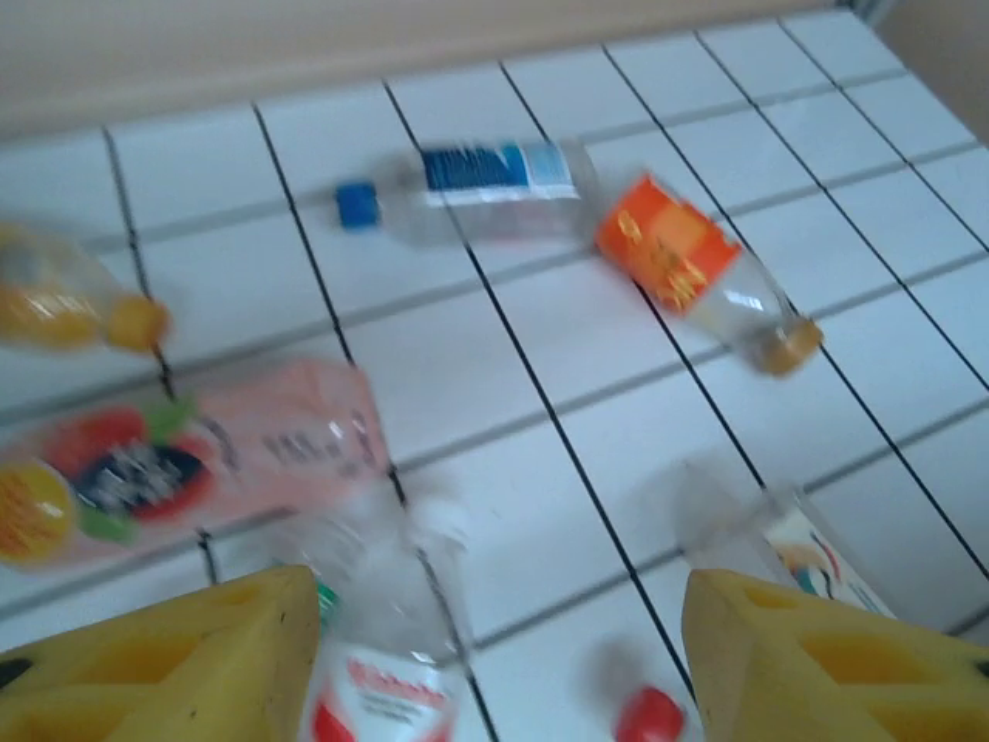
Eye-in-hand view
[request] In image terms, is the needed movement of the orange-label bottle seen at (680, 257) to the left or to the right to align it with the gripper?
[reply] left
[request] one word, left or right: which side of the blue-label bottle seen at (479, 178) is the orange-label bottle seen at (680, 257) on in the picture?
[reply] right
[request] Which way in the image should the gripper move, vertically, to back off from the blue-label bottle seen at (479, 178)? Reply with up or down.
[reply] down
